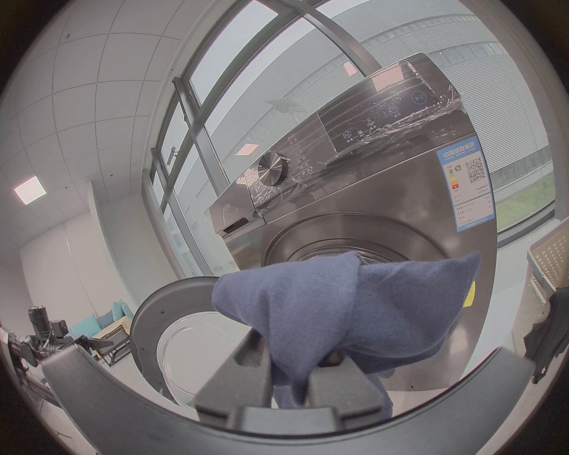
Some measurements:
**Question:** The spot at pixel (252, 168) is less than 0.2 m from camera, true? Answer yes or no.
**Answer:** No

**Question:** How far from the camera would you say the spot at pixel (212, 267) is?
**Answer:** Around 2.45 m

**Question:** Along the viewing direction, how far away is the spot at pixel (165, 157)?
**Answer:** Around 2.11 m

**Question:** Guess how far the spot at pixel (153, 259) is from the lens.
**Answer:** Around 2.71 m

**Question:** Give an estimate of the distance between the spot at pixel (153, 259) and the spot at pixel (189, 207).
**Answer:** Around 1.80 m

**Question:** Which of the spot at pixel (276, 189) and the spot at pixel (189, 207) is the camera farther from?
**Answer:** The spot at pixel (189, 207)

